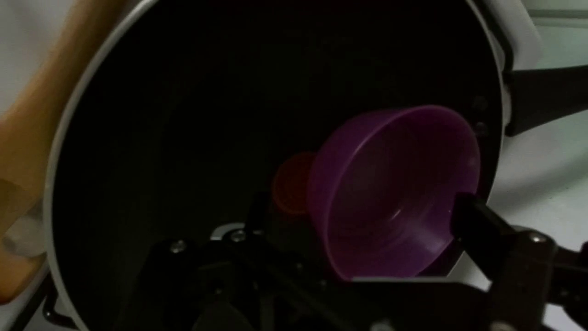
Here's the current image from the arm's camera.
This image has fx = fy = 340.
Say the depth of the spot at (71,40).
169 millimetres
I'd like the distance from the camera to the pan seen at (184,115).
177 millimetres
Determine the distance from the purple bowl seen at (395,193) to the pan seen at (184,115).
162 millimetres
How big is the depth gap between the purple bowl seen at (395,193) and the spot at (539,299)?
174 millimetres
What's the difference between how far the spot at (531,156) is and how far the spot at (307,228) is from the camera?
81 millimetres
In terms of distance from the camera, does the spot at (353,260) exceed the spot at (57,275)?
yes
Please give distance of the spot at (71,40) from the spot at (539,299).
214 millimetres
